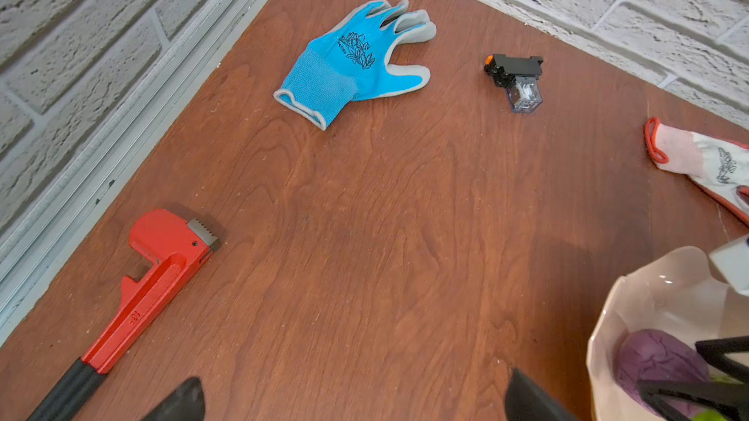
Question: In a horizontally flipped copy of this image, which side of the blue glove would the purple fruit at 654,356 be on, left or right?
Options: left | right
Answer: left

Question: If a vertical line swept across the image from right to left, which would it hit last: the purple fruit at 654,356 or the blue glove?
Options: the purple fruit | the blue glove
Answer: the blue glove

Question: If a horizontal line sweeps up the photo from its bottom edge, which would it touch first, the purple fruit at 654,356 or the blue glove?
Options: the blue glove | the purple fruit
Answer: the purple fruit

